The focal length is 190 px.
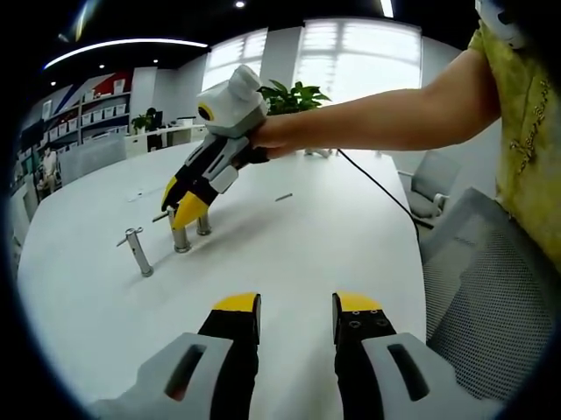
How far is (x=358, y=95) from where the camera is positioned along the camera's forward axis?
1.860 m

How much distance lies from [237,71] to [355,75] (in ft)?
7.906

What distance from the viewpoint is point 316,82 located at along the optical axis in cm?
202.9

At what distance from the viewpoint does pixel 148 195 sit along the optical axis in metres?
0.330

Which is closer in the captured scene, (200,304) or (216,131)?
(200,304)

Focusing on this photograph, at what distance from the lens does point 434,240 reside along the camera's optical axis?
0.270 metres

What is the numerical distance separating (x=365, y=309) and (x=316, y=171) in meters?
0.577

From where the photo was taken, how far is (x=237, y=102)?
0.167 m

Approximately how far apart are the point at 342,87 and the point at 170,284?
100.39 inches

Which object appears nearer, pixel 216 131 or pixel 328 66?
pixel 216 131

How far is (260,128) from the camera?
0.205m

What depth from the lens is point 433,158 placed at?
1.369 m

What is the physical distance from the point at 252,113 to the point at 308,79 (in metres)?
2.575

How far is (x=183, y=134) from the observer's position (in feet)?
8.280

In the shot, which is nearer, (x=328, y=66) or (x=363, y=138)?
(x=363, y=138)

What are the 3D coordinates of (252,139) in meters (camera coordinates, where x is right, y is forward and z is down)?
(-0.050, 0.207, -0.089)

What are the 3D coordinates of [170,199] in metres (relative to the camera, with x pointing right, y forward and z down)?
(-0.162, 0.203, -0.017)
